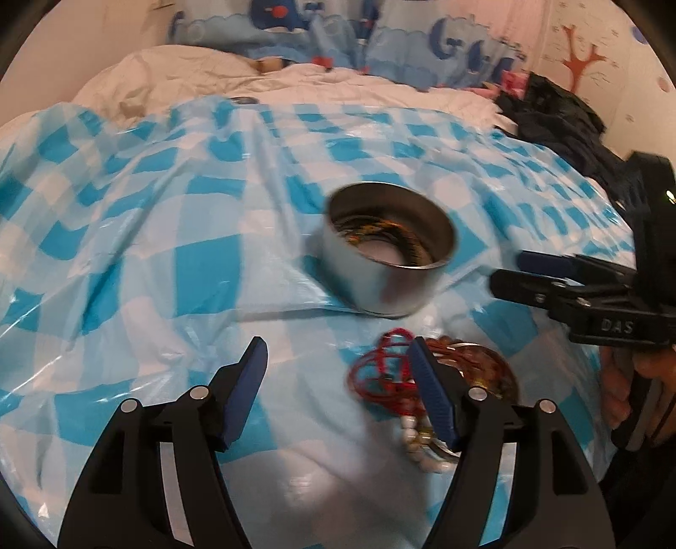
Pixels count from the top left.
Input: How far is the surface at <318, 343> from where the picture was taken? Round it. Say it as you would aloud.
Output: sixteen centimetres
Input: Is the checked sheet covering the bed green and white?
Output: No, the checked sheet is blue and white.
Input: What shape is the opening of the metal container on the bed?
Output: The opening of the container is round.
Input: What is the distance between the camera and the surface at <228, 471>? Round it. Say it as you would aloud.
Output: nine centimetres
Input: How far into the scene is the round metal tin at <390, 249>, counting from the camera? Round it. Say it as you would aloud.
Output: twenty-two centimetres
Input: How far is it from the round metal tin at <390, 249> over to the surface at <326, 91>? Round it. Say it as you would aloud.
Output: sixty-four centimetres
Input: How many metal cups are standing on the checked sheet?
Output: Just one.
